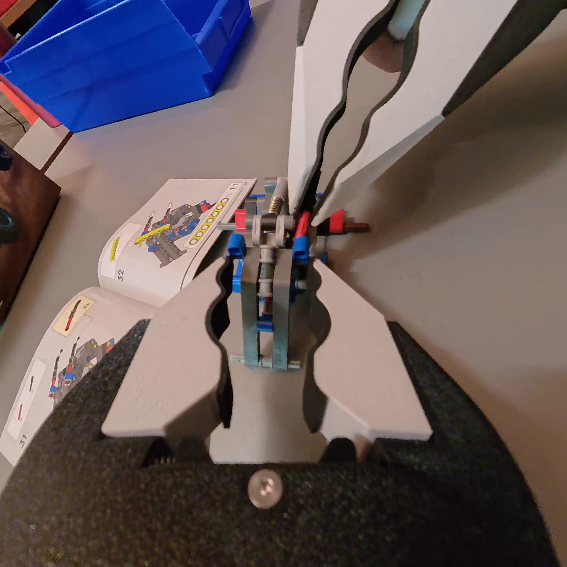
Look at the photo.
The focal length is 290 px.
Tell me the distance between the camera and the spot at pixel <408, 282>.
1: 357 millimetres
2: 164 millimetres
2
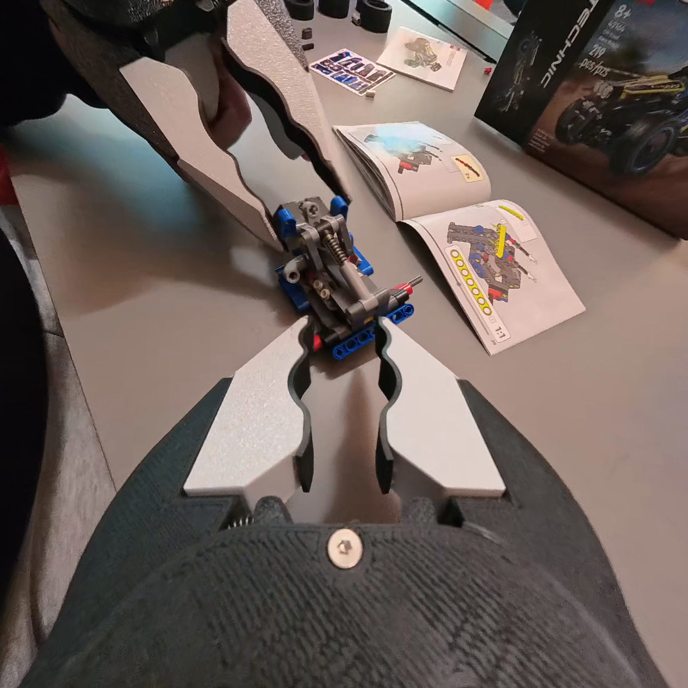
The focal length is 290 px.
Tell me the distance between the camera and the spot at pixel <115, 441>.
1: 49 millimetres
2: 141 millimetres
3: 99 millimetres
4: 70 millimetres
2
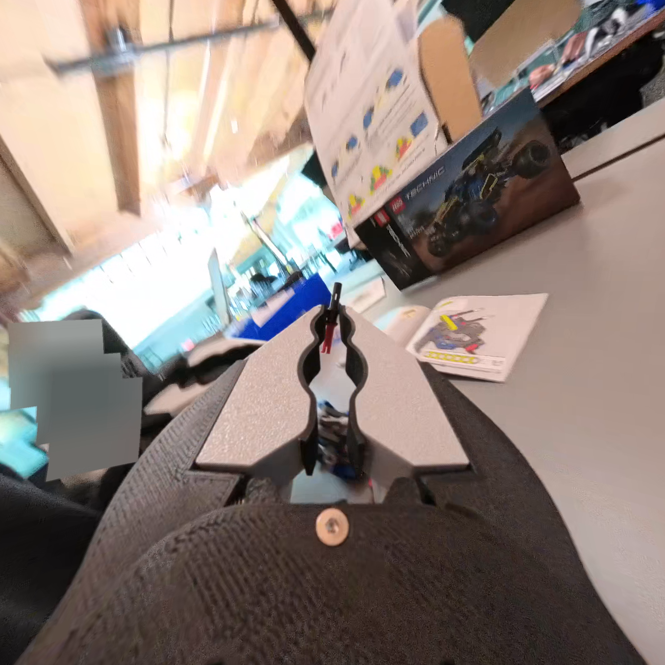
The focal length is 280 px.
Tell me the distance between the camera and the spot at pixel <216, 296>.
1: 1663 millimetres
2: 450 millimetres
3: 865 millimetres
1
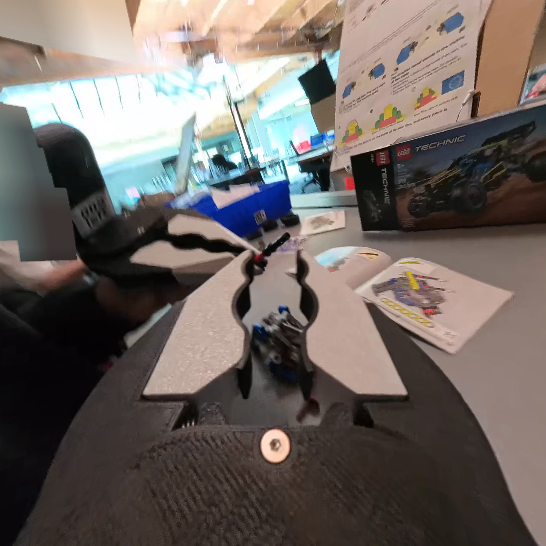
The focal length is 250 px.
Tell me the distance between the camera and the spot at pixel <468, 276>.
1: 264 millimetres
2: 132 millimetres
1
